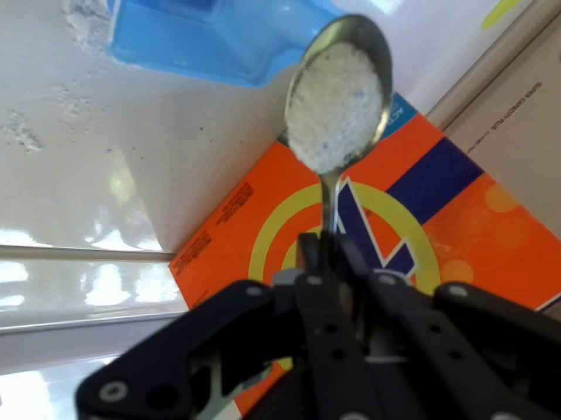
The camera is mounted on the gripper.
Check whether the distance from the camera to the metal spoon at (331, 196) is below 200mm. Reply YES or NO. YES.
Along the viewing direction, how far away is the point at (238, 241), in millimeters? About 323mm.
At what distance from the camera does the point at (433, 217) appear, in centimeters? About 24.3cm.
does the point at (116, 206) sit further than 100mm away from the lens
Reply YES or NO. YES.
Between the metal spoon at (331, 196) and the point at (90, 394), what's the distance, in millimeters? About 107mm.
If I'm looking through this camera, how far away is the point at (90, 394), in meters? About 0.078m.
